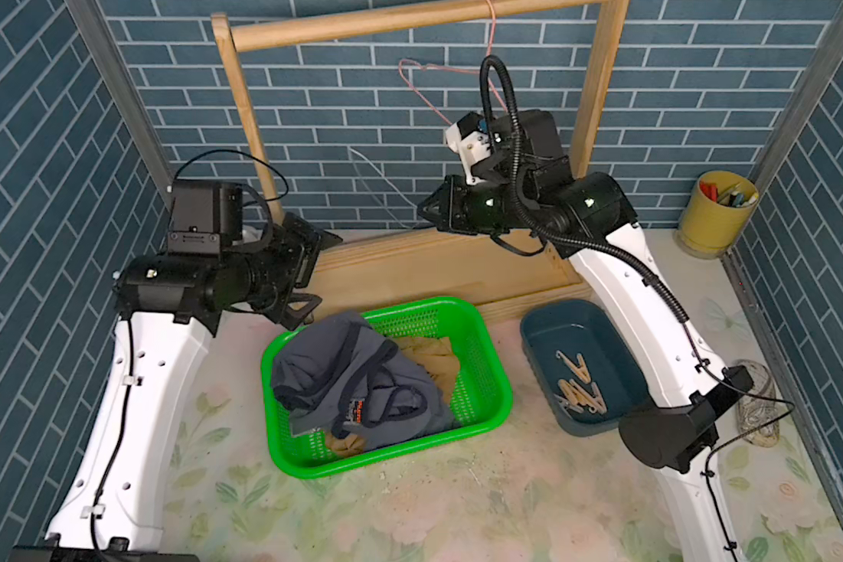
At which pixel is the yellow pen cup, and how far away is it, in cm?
(719, 207), 111.3 cm
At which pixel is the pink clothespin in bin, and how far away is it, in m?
(599, 403), 0.958 m
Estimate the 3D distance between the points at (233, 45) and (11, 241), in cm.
40.1
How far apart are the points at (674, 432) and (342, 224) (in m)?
0.889
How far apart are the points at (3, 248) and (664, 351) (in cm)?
80.7
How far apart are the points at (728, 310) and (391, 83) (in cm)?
77.7
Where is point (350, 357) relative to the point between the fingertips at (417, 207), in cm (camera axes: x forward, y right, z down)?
10.7, -10.7, 21.5
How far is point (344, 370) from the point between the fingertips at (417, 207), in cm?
27.0
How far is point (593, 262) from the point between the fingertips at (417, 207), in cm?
29.1
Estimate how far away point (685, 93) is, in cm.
100.8
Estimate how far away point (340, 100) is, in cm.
100.9
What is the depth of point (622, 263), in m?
0.544
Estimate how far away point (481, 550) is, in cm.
82.5
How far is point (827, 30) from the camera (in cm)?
92.4
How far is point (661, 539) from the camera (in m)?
0.839
